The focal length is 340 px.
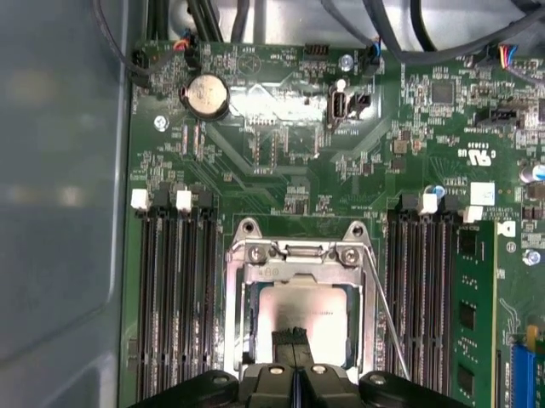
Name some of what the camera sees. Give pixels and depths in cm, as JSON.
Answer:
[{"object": "cpu", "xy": [311, 307], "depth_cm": 16.4}, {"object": "green memory stick", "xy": [473, 307], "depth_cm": 15.3}, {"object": "round silver battery", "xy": [209, 95], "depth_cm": 16.8}]

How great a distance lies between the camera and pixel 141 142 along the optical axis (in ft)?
0.567

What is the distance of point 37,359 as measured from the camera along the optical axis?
0.363ft

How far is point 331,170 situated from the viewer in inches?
6.87

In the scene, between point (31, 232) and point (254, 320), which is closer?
point (31, 232)

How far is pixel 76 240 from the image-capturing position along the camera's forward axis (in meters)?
0.133

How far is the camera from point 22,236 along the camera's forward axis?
102 millimetres

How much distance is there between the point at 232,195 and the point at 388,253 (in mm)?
85

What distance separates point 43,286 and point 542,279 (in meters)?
0.228

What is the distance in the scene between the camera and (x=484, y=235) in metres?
0.148

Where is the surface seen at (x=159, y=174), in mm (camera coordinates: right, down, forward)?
(-57, -17, 172)

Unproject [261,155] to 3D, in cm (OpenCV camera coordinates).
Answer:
(-0.5, -2.7, 17.4)

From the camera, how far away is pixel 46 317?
11.5 centimetres

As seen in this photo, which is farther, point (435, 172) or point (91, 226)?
point (435, 172)

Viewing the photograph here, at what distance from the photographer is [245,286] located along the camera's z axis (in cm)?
16.8

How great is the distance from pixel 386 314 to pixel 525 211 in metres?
0.092

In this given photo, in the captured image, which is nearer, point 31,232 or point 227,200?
point 31,232

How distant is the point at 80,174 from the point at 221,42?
0.351 ft
